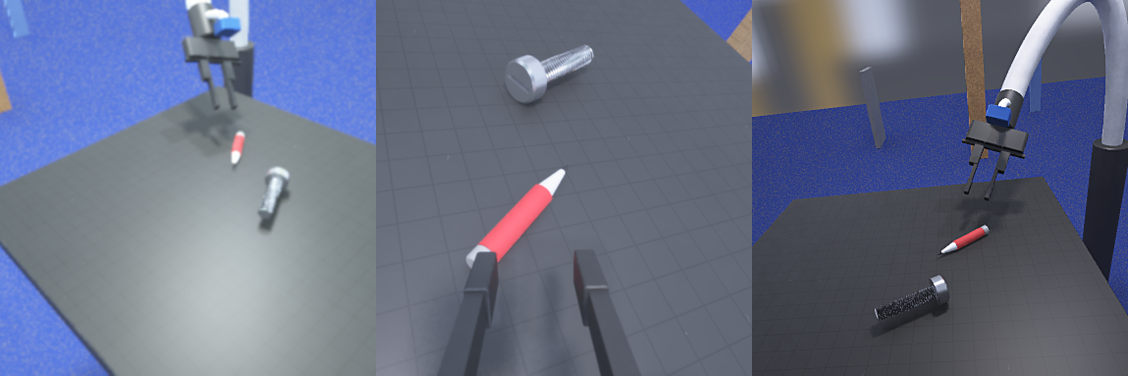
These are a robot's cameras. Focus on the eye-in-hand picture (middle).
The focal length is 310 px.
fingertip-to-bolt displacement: left 1 mm, up 83 mm and forward 159 mm
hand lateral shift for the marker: left 10 mm
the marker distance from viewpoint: 196 mm
